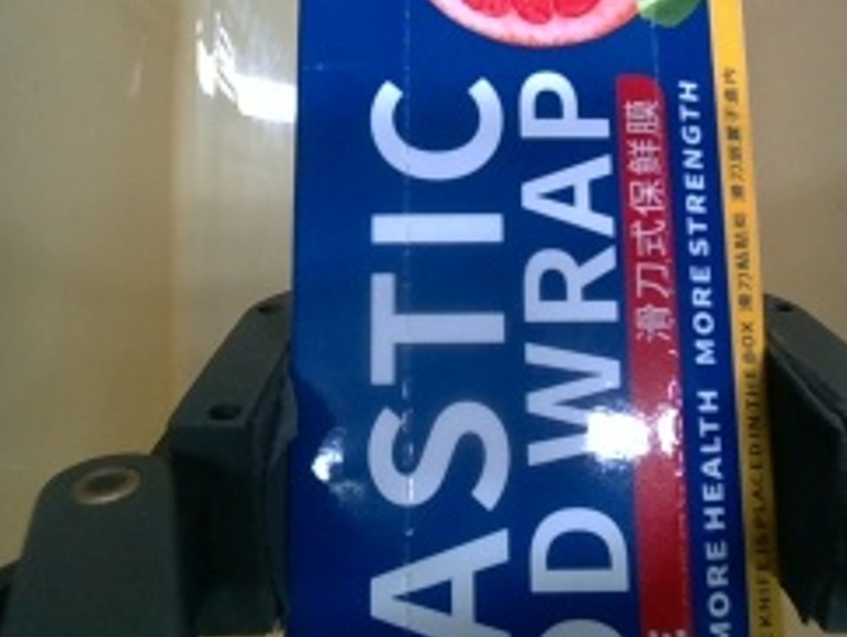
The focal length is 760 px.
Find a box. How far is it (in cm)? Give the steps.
Pixel: (533, 495)
Opposite edges: (295, 294), (757, 294)
Size in the image = 757 − 295 = 462 px
Real size ≈ 5.2 cm
Distance = focal length × real size ÷ size in the image = 760 × 5.2 ÷ 462 = 8.6 cm
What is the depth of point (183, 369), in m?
0.248
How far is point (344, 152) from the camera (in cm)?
8.6
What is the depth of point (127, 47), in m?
0.194
